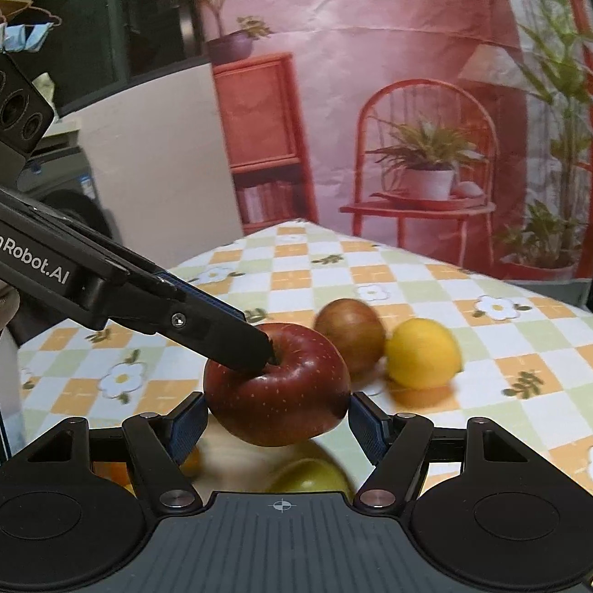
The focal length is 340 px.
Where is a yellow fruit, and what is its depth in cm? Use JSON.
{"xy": [421, 351], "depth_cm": 23.3}
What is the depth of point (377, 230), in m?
0.894
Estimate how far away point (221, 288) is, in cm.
46.8
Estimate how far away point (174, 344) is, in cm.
36.7
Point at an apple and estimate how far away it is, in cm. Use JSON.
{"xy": [297, 398], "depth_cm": 12.6}
